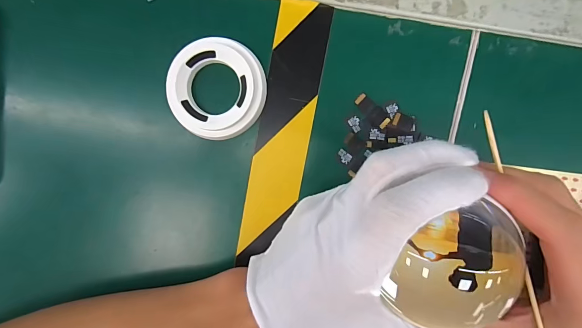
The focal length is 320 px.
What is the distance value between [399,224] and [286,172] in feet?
0.390

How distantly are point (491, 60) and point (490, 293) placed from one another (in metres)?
0.157

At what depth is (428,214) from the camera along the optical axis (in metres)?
0.135

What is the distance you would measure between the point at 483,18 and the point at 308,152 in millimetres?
151

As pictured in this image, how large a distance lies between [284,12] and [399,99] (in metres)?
0.103

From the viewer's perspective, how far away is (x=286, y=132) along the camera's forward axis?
0.784 feet

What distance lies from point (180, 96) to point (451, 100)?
0.193 meters

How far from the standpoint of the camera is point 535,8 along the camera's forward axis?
0.717 feet

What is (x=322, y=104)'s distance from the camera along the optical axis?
23.5 centimetres

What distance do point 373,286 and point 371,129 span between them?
0.117 meters

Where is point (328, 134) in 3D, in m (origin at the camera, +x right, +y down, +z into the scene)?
(0.028, -0.022, 0.237)

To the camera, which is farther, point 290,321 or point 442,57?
point 442,57

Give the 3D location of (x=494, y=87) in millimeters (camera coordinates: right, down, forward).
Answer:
(142, -53, 226)

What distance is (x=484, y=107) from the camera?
0.227 metres

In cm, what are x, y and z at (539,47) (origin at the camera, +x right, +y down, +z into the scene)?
(17.0, -7.9, 22.1)

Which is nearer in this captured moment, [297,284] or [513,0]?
[297,284]

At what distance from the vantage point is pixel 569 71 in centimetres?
22.3

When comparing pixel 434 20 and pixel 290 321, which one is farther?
pixel 434 20

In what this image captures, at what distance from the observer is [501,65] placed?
223mm

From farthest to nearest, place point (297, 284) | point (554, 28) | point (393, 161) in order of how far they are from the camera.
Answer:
1. point (554, 28)
2. point (297, 284)
3. point (393, 161)

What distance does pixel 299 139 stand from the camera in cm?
23.9

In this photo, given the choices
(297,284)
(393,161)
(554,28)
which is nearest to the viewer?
(393,161)

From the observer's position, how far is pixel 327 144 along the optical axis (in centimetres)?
23.7
